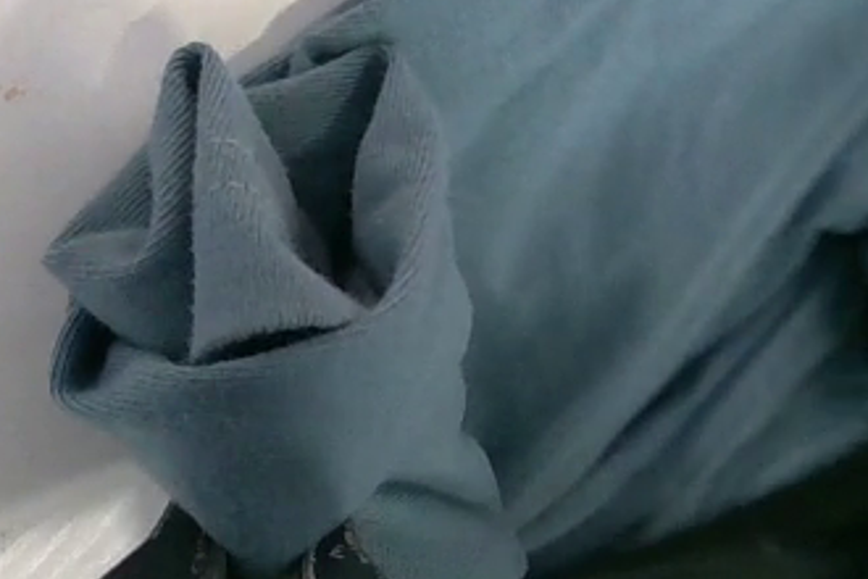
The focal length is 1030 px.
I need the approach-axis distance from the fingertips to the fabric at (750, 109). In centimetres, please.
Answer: 6.0 cm.
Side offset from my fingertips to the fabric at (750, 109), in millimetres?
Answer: 77 mm to the right.
